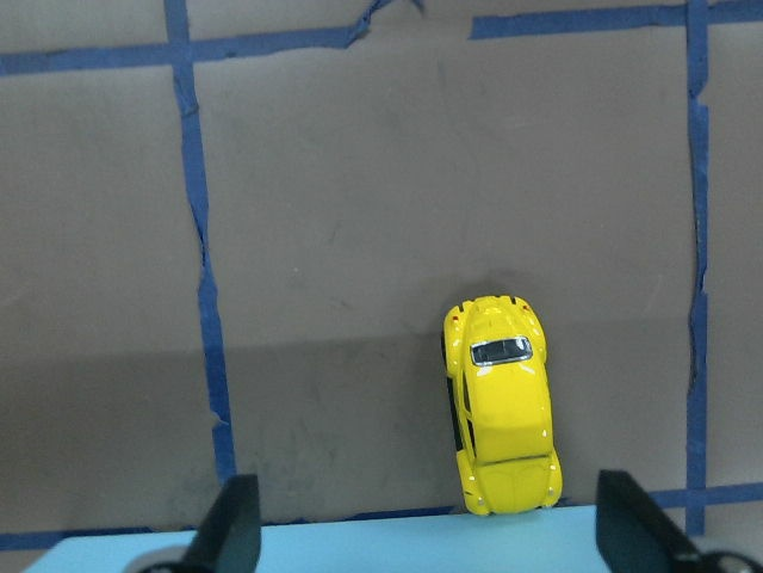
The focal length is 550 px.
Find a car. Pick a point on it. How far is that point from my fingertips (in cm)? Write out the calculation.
Where the fingertips would meet: pixel (426, 490), depth ≈ 16.0 cm
Car: pixel (494, 339), depth ≈ 24.6 cm
Forward = object depth − fingertip depth = 24.6 − 16.0 = 8.6 cm
Right of the fingertips ≈ 3.6 cm
Down from the fingertips ≈ -3.5 cm
Distance = √(forward² + right² + down²) = √(8.6² + 3.6² + (-3.5)²) = 10.0 cm
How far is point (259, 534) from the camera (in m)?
0.147
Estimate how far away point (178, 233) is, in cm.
26.7
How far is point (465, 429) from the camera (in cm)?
25.5
